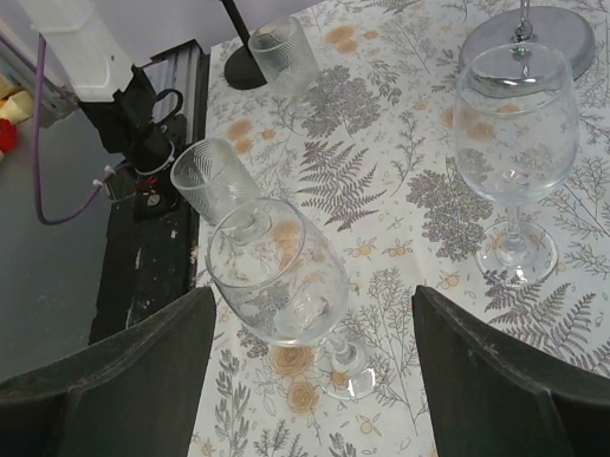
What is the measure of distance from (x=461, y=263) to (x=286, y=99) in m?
0.369

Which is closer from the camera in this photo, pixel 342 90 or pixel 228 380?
pixel 228 380

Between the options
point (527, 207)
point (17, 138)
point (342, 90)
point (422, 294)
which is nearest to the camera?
point (422, 294)

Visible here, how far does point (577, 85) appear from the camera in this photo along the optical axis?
0.496 m

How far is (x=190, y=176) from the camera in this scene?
0.485 m

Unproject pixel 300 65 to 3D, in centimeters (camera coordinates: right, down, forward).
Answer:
(-0.5, -20.3, 58.2)

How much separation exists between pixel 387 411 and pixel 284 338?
14.7cm

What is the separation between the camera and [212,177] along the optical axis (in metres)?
0.485

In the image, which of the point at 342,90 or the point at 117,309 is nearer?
the point at 117,309

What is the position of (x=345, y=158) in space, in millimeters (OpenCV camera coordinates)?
(49, -83, 557)

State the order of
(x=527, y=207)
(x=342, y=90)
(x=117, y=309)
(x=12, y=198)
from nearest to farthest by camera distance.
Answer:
(x=527, y=207)
(x=117, y=309)
(x=342, y=90)
(x=12, y=198)

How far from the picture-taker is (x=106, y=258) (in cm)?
61.1

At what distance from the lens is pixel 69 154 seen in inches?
31.74

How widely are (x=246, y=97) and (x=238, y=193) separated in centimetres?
28.3

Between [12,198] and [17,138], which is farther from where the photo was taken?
[17,138]

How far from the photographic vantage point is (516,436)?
7.2 centimetres

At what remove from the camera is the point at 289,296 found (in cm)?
26.0

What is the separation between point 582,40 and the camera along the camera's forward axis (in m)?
0.500

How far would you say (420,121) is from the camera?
54.9 cm

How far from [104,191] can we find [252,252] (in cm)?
50.9

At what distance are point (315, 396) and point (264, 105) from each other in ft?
1.414

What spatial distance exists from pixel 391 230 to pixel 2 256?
0.589m

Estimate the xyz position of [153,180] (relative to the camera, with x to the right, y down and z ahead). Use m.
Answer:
(-0.211, -0.067, 0.652)
